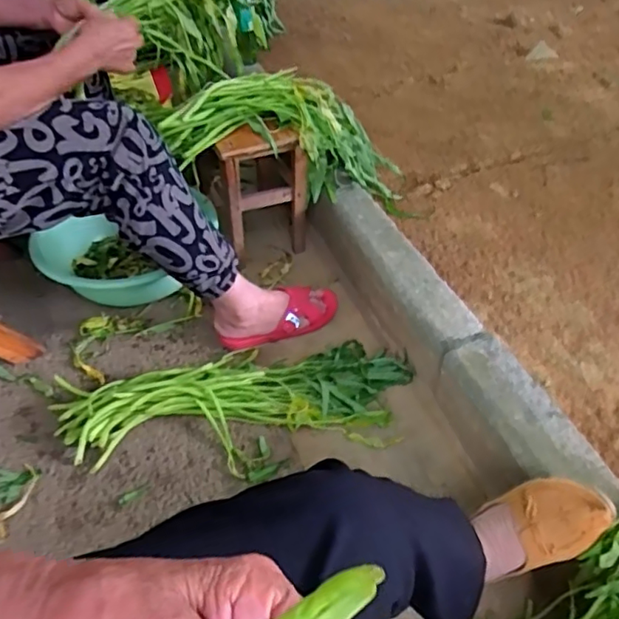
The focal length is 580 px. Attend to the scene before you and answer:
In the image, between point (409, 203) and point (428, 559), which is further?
point (409, 203)

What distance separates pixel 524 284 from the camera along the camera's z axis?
1.084 m

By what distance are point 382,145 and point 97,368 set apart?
86.3cm

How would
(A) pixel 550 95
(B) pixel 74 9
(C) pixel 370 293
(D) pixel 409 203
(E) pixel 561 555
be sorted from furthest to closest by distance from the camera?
(A) pixel 550 95, (D) pixel 409 203, (C) pixel 370 293, (B) pixel 74 9, (E) pixel 561 555

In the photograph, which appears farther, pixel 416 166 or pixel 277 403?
pixel 416 166

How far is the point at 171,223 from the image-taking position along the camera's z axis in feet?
2.853

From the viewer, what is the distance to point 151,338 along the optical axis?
1.086 meters

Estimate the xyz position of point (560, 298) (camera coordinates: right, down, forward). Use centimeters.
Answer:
(46.5, -2.2, 105.7)

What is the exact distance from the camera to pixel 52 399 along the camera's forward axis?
0.979 m

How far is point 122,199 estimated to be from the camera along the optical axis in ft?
2.729

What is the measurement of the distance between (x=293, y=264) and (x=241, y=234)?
127mm

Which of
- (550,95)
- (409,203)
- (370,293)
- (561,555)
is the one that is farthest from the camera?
(550,95)

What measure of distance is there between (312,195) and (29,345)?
600 mm

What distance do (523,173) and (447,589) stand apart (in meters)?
1.079

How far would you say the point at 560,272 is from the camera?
1.104 m

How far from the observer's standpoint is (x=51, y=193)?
32.20 inches

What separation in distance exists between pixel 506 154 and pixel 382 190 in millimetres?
381

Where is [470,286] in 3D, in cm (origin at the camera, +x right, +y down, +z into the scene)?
(30.6, -4.4, 108.7)

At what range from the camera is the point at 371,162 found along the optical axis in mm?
1264

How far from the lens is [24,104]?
0.761 meters

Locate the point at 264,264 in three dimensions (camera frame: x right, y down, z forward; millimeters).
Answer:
(-95, -95, 1222)

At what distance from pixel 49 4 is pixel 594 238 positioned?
3.565 feet

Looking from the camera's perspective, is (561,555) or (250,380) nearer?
(561,555)
